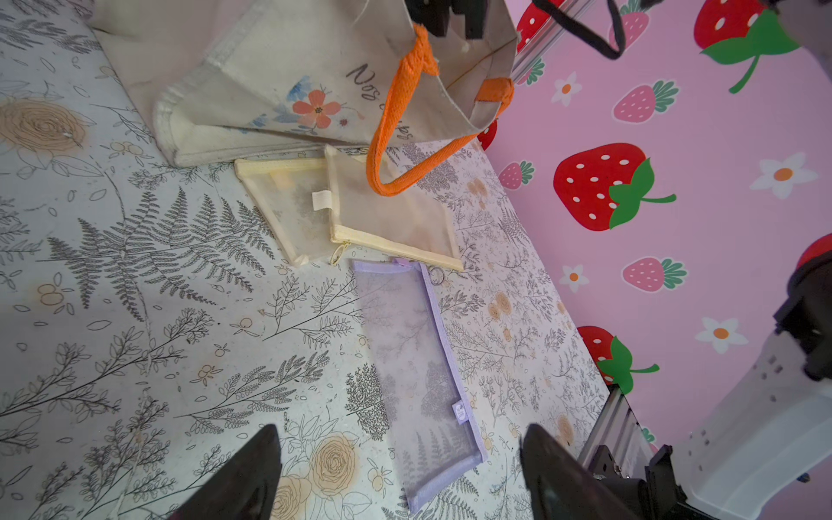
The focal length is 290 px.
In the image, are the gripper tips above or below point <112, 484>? above
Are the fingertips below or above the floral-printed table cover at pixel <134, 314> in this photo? below
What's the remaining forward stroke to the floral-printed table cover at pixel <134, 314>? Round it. 10 centimeters
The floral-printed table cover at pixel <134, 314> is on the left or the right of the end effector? left
